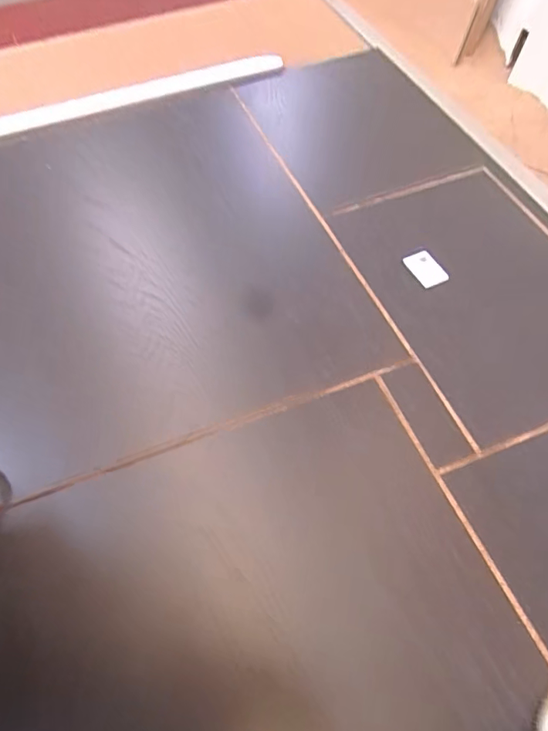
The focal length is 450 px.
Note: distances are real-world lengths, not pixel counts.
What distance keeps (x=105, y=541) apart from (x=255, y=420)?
219mm

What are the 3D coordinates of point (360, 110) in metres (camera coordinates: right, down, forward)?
(0.181, -0.506, 1.051)

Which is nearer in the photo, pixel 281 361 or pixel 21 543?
pixel 21 543

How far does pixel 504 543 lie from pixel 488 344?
302 mm

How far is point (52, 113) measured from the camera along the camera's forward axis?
0.953m

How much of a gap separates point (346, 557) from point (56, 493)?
33.4cm

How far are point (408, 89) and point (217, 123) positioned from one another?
15.03 inches

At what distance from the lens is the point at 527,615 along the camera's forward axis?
39.9cm

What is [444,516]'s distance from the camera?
46.4 centimetres

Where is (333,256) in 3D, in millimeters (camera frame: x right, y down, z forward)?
(88, -150, 707)

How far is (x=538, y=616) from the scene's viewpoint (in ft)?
1.307

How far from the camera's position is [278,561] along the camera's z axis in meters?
0.461

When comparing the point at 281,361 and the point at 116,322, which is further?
the point at 116,322

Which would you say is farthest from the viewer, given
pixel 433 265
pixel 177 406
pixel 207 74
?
pixel 207 74

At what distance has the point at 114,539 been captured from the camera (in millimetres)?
475

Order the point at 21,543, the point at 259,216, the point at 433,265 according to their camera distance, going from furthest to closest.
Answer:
1. the point at 259,216
2. the point at 433,265
3. the point at 21,543

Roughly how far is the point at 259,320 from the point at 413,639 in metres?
0.422

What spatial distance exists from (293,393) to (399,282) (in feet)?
0.846

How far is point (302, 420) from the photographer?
0.545m

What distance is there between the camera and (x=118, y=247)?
2.417 feet

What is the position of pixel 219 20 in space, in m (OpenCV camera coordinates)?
(-0.121, -0.764, 1.217)

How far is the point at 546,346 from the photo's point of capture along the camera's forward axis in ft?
2.083
